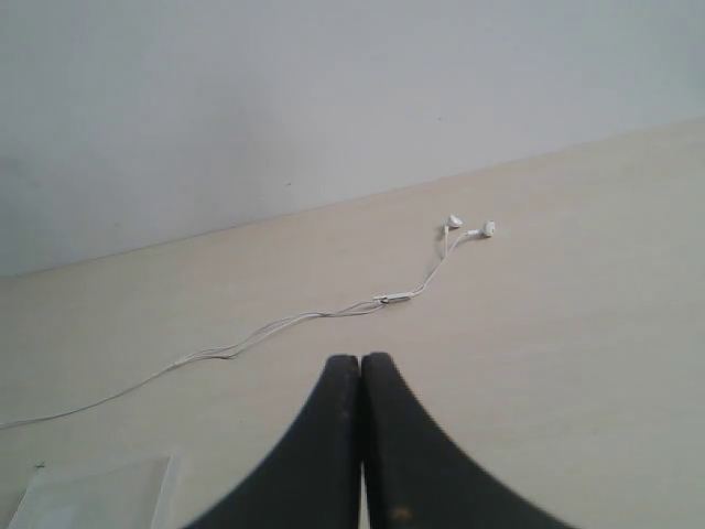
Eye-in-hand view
Compute the depth of the spot at (275,346) in camera coordinates. No need to be exact. Answer: That's 0.49 meters.
Which is farther from the spot the photo was taken from, the spot at (461,407) or the spot at (174,268)? Answer: Farther: the spot at (174,268)
distance camera the spot at (658,391)
No need to be exact. Answer: I'd estimate 0.34 meters.
Which sits in front relative to the camera, the spot at (143,338) or the spot at (197,251)? Answer: The spot at (143,338) is closer.
In this picture, how far from the camera is the spot at (64,229)? No need to be exact. Answer: 0.78 meters or so.
Estimate, in the real 3D scene, the distance from the spot at (658,391) to the spot at (64,229). No need to be exact. Answer: I'd say 0.75 meters.
